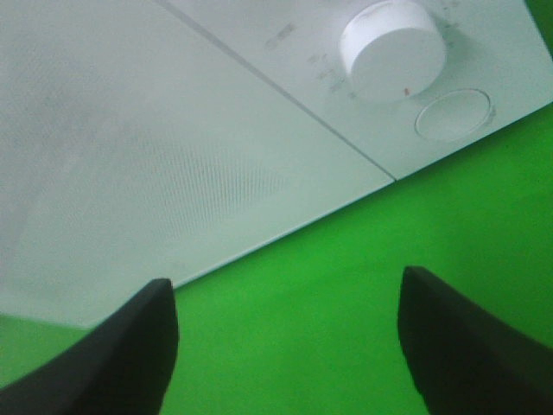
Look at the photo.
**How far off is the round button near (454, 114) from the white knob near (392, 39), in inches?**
The distance separating the white knob near (392, 39) and the round button near (454, 114) is roughly 2.6 in.

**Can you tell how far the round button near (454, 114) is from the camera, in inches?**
From where the picture was taken, the round button near (454, 114) is about 7.8 in away.

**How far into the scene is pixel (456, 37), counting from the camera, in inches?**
The picture puts pixel (456, 37) at a depth of 6.5 in.

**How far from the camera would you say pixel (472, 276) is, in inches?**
The picture puts pixel (472, 276) at a depth of 8.8 in.

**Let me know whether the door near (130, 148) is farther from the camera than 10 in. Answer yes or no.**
no

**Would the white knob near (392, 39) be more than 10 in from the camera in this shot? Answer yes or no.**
no

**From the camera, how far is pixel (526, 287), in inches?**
The distance between the lens and pixel (526, 287) is 8.1 in.

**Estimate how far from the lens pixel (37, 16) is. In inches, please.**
Pixel (37, 16) is at a depth of 6.1 in.

